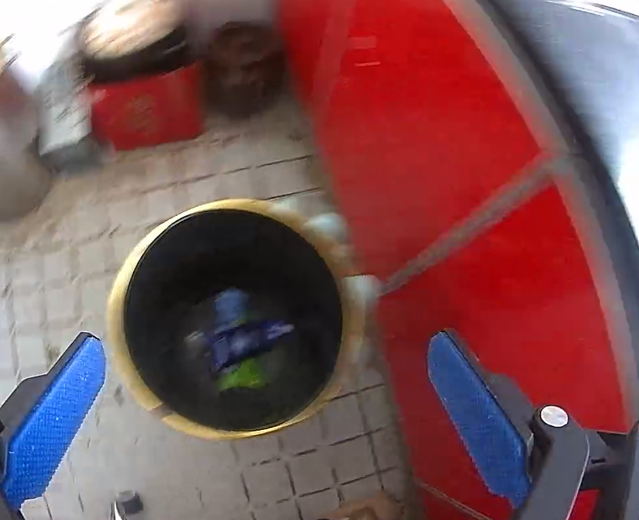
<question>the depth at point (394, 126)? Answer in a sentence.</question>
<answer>Point (394, 126) sits 50.2 cm from the camera.</answer>
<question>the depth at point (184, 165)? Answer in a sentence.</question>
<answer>Point (184, 165) sits 94.5 cm from the camera.</answer>
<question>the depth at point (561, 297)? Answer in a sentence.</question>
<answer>Point (561, 297) sits 27.9 cm from the camera.</answer>
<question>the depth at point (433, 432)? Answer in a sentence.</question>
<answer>Point (433, 432) sits 61.5 cm from the camera.</answer>
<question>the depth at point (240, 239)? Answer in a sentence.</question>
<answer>Point (240, 239) sits 47.3 cm from the camera.</answer>
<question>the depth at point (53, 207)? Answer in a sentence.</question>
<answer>Point (53, 207) sits 86.1 cm from the camera.</answer>
